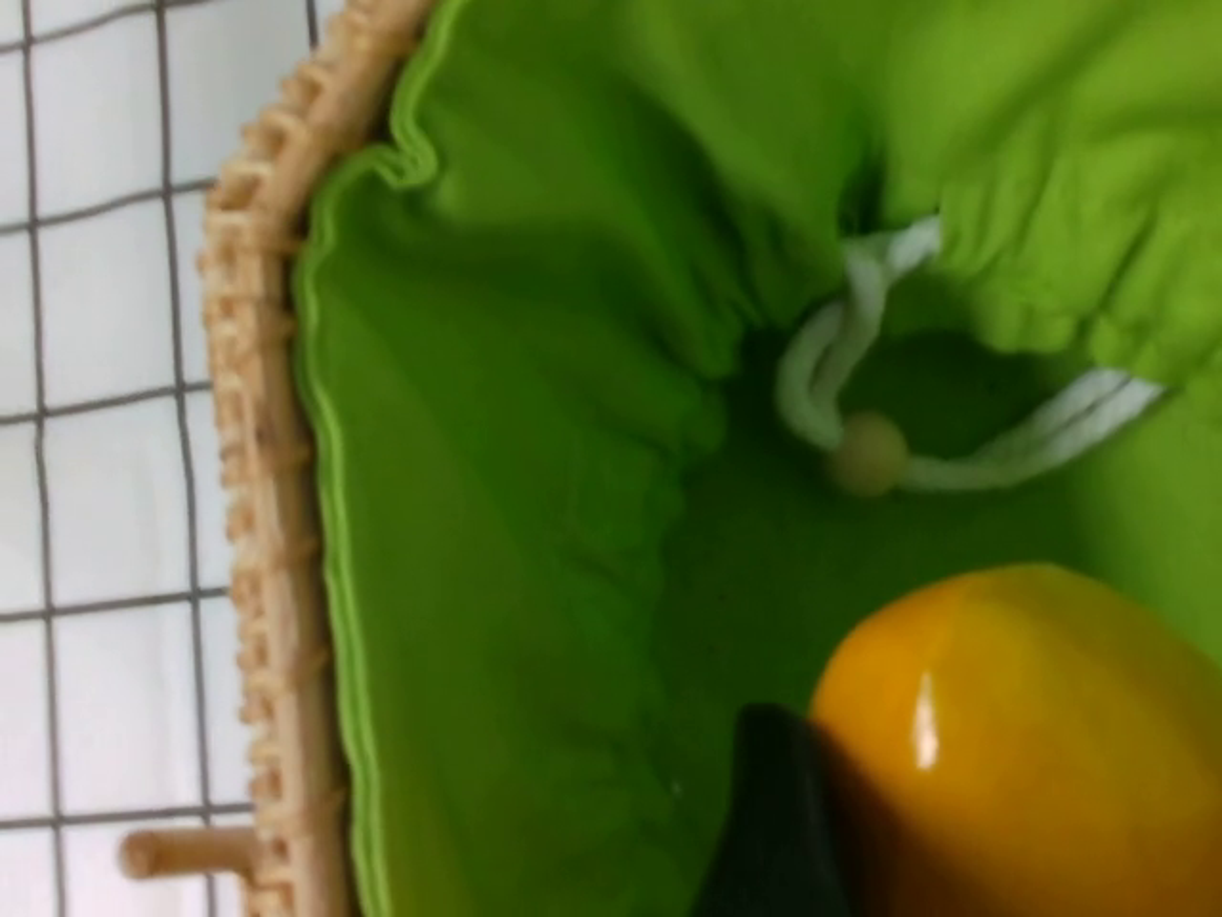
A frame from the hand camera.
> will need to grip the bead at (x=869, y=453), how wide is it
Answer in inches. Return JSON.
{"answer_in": 0.5}
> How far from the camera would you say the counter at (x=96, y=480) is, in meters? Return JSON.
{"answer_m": 0.281}
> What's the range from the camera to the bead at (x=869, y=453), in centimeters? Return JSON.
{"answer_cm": 19.9}
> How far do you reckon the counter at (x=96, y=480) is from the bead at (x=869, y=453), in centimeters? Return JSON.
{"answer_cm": 18.7}
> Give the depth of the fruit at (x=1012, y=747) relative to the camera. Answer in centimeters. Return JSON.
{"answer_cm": 10.1}
